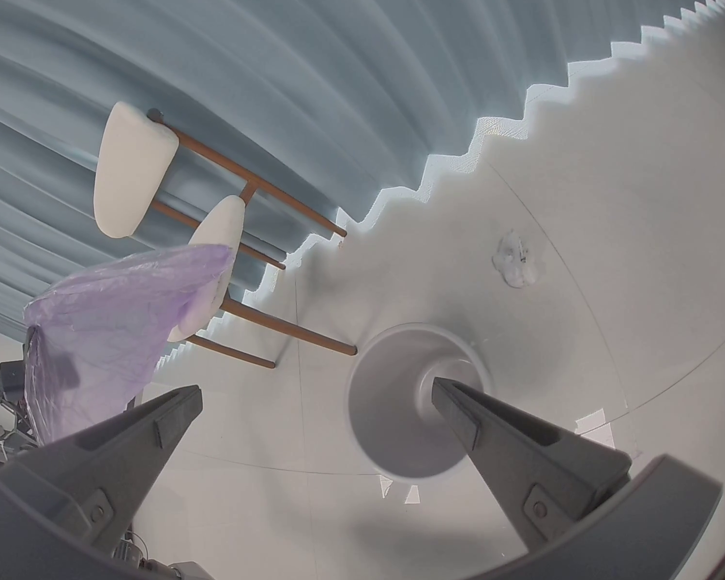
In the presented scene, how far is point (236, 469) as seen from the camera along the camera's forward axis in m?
0.831

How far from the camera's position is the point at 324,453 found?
656 mm

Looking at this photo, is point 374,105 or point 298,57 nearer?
point 298,57

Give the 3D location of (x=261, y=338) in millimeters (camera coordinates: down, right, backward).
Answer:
(213, -423, -1004)

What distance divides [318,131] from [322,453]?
91.8cm

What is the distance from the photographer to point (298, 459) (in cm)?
69.7

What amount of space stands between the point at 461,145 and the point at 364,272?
0.477 metres

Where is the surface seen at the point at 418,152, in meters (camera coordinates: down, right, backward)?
(-0.411, 0.181, -0.696)

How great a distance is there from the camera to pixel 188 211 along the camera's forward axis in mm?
694

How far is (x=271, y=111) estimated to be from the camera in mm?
499

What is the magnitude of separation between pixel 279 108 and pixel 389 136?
0.969 feet

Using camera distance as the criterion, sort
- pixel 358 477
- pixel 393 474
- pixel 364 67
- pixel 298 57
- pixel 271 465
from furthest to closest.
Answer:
1. pixel 271 465
2. pixel 358 477
3. pixel 364 67
4. pixel 298 57
5. pixel 393 474

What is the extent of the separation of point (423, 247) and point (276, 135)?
1.623 feet

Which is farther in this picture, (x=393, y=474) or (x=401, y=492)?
(x=401, y=492)

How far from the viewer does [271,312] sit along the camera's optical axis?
1.017 metres

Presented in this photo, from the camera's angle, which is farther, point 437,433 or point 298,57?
point 437,433

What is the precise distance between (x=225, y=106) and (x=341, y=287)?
2.042 feet

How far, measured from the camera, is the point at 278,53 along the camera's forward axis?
0.357 meters

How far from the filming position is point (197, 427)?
3.597 feet

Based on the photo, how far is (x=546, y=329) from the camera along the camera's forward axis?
0.463 m

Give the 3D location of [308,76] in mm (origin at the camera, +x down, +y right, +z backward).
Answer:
(-448, -99, -409)

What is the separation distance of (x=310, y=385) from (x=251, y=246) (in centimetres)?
56.9

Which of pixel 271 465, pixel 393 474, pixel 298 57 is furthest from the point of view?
pixel 271 465
